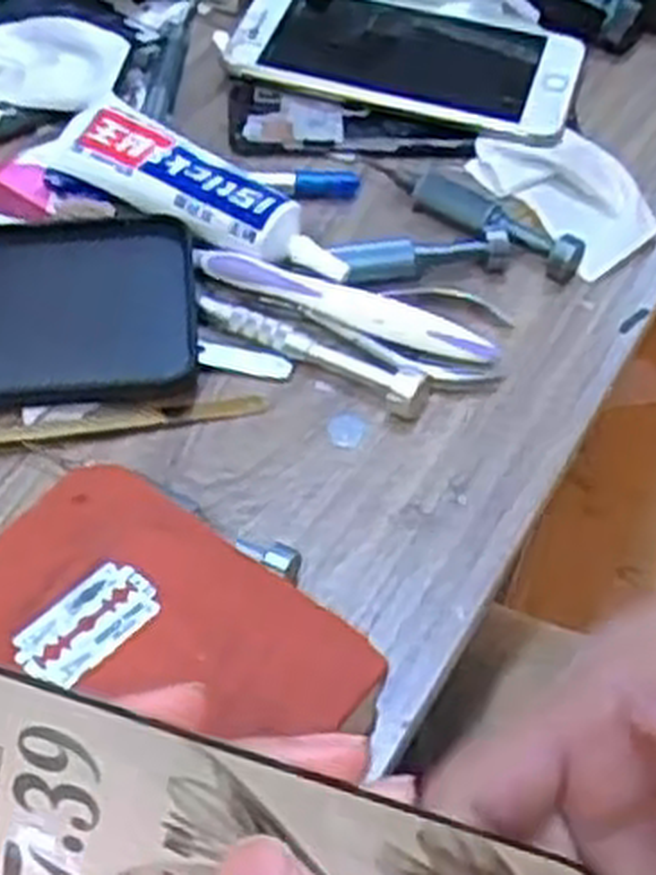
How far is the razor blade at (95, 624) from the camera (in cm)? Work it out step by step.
Opposite edges: (26, 673), (146, 576)
True size ≈ 4.4 cm
Apparent size = √((146 - 26)² + (673 - 576)²) = 154 px
Focal length ≈ 1190 px
Distance = focal length · true size / apparent size = 1190 · 4.4 / 154 = 34.0 cm
